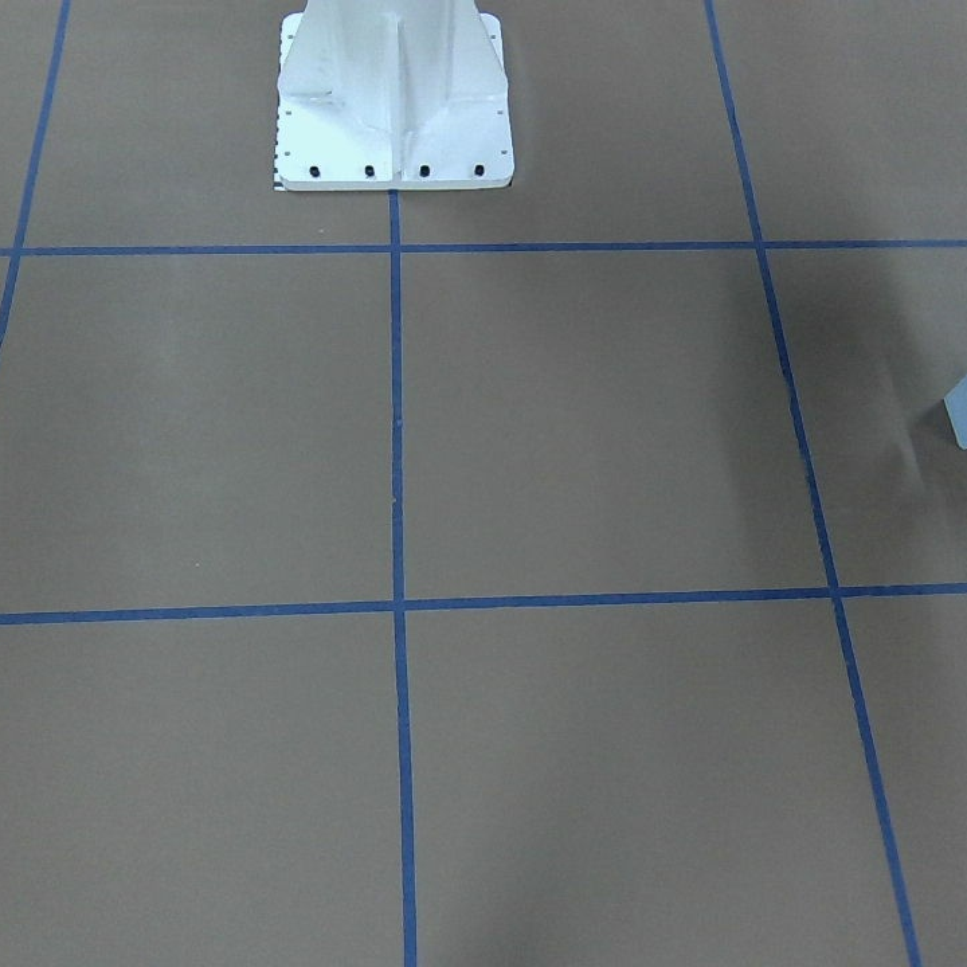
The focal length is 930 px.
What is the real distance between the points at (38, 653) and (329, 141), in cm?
61.8
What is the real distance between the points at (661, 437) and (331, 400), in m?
0.330
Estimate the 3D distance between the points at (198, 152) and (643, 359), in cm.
55.0
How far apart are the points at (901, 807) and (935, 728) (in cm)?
7.9
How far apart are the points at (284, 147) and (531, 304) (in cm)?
33.3
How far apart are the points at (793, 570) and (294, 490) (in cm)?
47.5
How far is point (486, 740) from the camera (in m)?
0.787
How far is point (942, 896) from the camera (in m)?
0.754
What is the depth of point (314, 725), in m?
0.788
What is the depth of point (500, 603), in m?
0.842
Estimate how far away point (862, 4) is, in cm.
118.3
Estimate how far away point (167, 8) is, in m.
1.125
